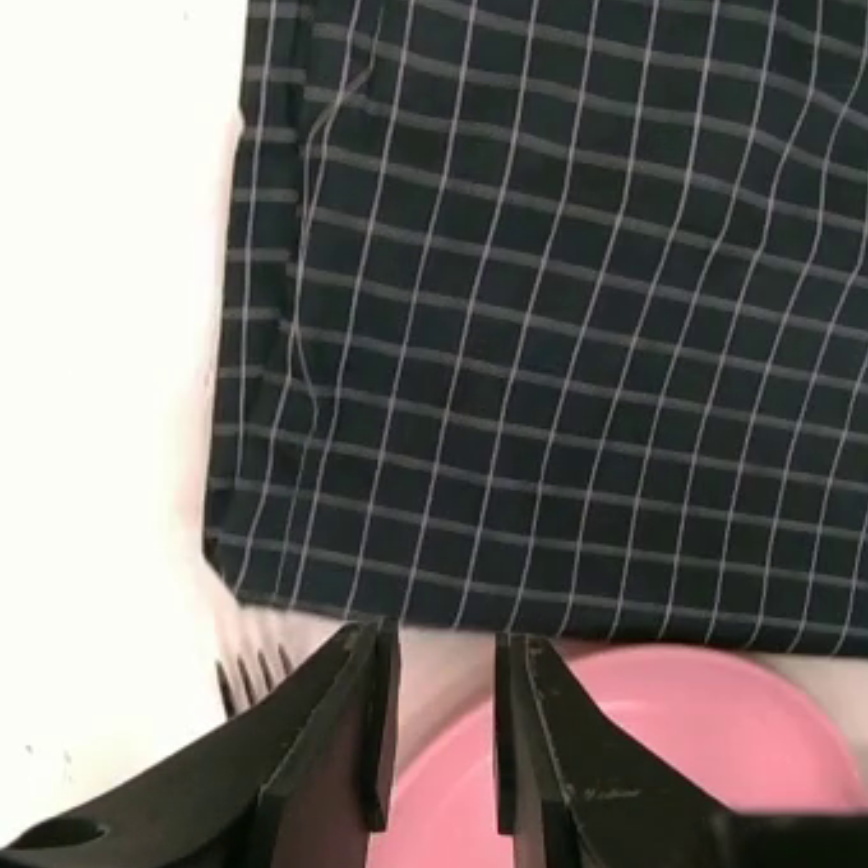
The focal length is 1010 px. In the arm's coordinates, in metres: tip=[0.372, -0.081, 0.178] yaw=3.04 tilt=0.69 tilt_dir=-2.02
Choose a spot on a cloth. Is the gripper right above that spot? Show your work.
Cloth: pixel (800, 287)
Where the gripper would land: (317, 473)
Error right in the picture: about 0.155 m
Error up in the picture: about 0.056 m
Picture right, in the arm's axes = (cos(yaw), sin(yaw)) = (cos(3.04), sin(3.04)) = (-0.995, 0.101)
Picture up, in the arm's axes = (-sin(yaw), cos(yaw)) = (-0.101, -0.995)
Move = error right * picture right + error up * picture up = 0.155 * (-0.995, 0.101) + 0.056 * (-0.101, -0.995) = (-0.160, -0.040) m
Goal = tip + move = (0.372, -0.081) + (-0.160, -0.040) = (0.212, -0.121) m
Distance to move = sqrt((-0.160)^2 + (-0.040)^2) = 0.165 m
Lined up (within 0.02 m)? 0.165 >= 0.02, so no
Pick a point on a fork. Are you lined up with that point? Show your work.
Fork: pixel (256, 657)
Where the gripper would land: (317, 473)
Error right in the picture: about -0.020 m
Error up in the picture: about -0.059 m
Picture right, in the arm's axes = (cos(yaw), sin(yaw)) = (cos(3.04), sin(3.04)) = (-0.995, 0.101)
Picture up, in the arm's axes = (-sin(yaw), cos(yaw)) = (-0.101, -0.995)
Move = error right * picture right + error up * picture up = -0.020 * (-0.995, 0.101) + (-0.059) * (-0.101, -0.995) = (0.026, 0.057) m
Goal = tip + move = (0.372, -0.081) + (0.026, 0.057) = (0.398, -0.024) m
Distance to move = sqrt(0.026^2 + 0.057^2) = 0.063 m
Lined up (within 0.02 m)? 0.063 >= 0.02, so no
